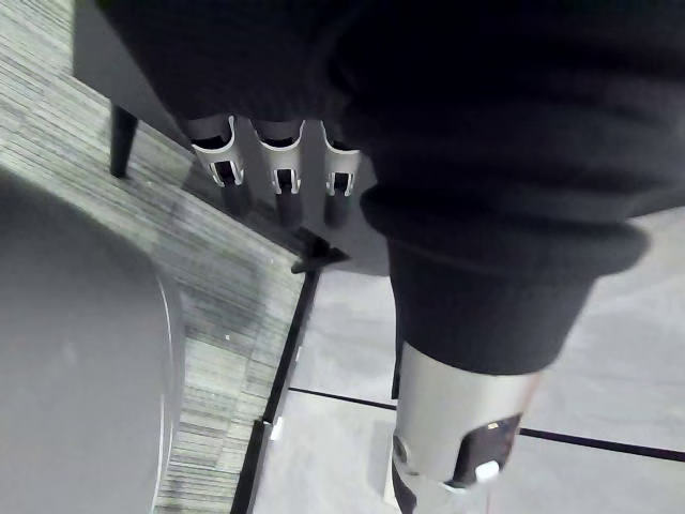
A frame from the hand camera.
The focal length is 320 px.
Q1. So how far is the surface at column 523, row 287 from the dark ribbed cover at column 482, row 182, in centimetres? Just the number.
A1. 3.2

